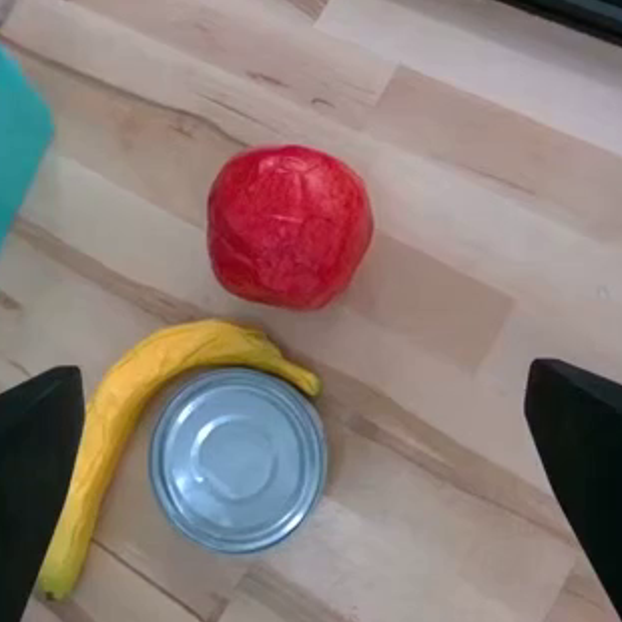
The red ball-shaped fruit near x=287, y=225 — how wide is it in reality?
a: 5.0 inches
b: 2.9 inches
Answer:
b
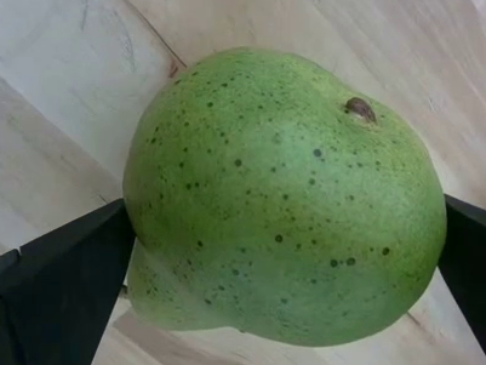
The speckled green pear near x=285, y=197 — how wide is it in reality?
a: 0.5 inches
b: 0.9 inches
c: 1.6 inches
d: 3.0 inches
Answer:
d
